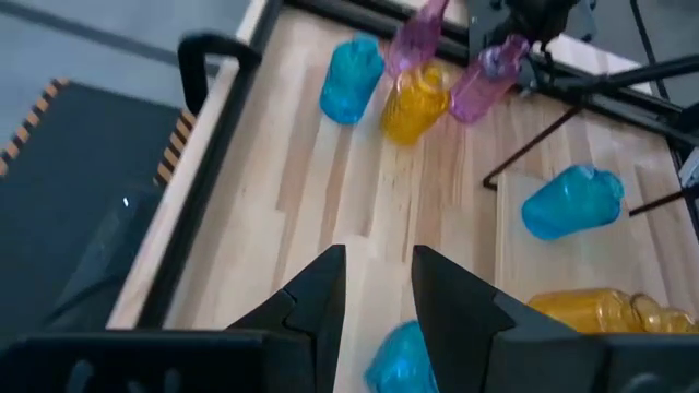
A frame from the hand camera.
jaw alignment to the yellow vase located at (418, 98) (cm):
right: 7 and up: 3
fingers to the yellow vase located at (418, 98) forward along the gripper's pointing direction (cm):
33
